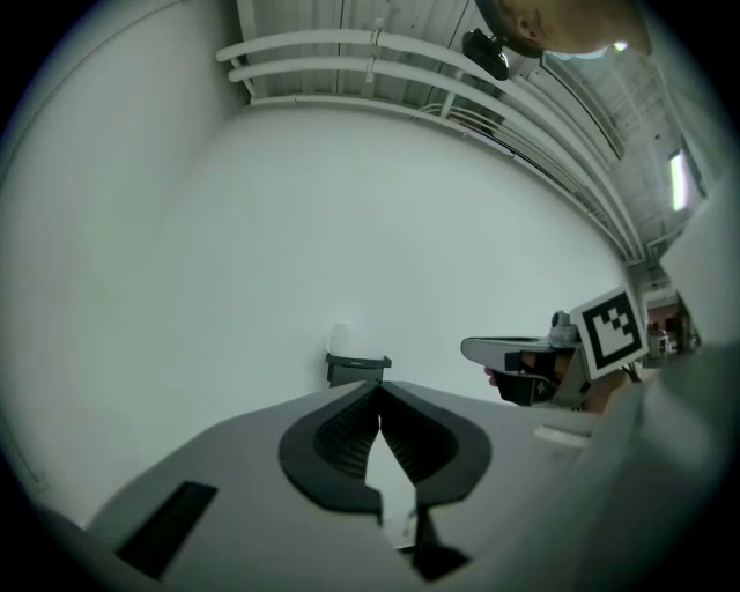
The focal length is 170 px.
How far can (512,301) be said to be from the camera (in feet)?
2.19

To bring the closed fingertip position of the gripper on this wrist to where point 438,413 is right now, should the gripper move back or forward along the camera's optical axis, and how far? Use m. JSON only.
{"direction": "back", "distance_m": 0.046}

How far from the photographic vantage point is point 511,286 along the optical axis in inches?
26.85

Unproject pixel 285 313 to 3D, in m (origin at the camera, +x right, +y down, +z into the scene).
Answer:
(-0.276, 0.062, 0.521)

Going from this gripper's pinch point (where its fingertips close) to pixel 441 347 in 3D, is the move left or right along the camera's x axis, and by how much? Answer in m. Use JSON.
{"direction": "right", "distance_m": 0.235}

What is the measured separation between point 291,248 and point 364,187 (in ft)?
1.30

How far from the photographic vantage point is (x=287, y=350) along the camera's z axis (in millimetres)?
501

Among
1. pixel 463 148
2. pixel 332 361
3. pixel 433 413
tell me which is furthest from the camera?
pixel 463 148

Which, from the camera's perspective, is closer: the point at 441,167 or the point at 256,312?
the point at 256,312

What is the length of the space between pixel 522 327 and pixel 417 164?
3.087ft

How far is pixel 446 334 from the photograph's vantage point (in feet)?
1.93

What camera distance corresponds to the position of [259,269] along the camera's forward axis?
533 mm

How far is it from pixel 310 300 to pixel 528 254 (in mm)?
1099

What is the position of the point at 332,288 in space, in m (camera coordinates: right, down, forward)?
(-0.128, -0.020, 0.562)

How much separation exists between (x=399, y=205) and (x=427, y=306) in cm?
43.2

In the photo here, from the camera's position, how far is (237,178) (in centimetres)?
59.3

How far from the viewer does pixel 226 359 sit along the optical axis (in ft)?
1.50

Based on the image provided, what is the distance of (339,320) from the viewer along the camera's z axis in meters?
0.54

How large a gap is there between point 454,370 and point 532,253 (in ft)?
2.64

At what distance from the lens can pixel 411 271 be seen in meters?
0.62

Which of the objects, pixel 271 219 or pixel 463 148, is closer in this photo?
pixel 271 219

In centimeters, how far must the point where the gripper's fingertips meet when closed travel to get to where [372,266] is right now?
51.2

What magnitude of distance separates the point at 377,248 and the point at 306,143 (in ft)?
2.27

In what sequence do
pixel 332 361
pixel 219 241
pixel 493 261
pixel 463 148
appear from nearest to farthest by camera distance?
1. pixel 332 361
2. pixel 219 241
3. pixel 493 261
4. pixel 463 148

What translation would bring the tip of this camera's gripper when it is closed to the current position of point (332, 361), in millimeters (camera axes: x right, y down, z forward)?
(-113, 125, 333)

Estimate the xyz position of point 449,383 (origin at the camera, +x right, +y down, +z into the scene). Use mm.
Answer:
(276, 318, 554)

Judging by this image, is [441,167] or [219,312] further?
[441,167]
